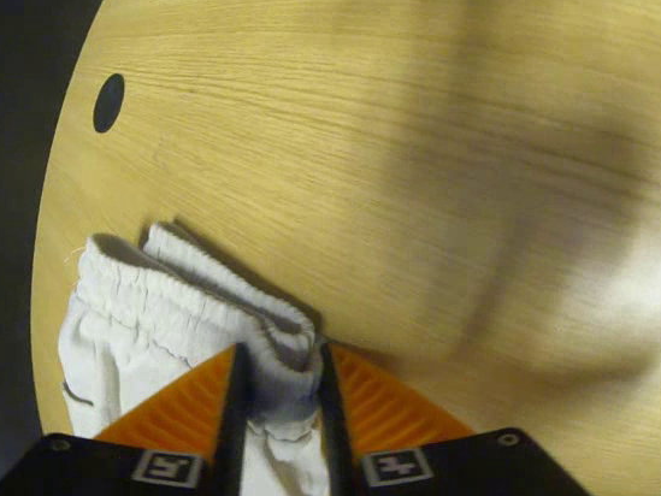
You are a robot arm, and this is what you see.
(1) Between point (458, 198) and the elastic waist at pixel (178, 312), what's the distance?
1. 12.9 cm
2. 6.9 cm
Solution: 1
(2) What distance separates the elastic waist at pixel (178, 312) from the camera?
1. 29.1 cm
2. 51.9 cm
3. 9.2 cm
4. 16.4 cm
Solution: 4
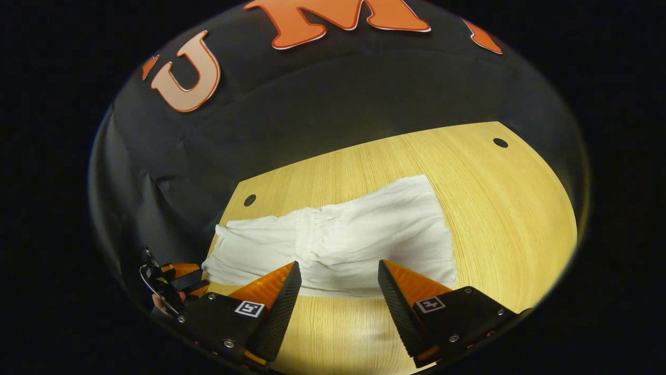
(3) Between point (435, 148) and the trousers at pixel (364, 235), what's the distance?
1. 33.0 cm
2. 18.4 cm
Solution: 1
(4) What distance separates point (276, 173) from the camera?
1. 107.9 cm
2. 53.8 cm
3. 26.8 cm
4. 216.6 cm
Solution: 2
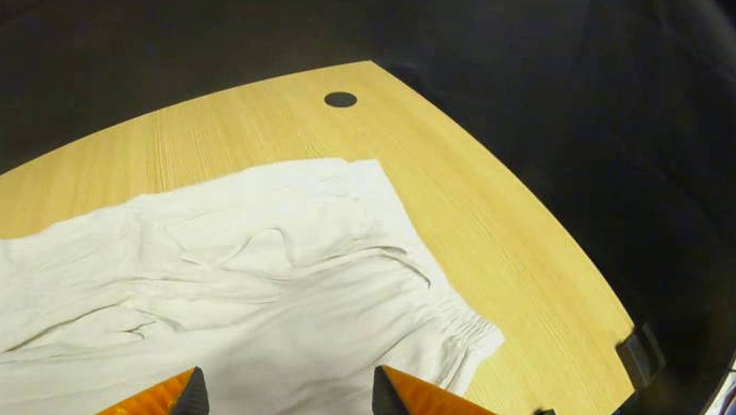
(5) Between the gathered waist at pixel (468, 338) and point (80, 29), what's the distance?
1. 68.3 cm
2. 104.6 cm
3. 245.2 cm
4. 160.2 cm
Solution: 1
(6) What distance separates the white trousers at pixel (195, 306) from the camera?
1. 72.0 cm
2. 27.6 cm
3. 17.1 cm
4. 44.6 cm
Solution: 2
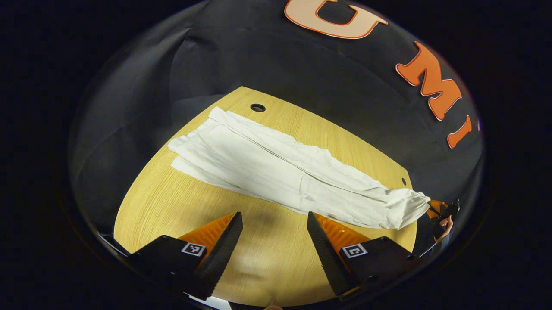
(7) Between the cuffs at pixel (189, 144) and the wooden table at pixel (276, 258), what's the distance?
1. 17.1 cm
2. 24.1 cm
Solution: 2
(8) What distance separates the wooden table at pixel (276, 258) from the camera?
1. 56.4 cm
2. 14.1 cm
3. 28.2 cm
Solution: 2
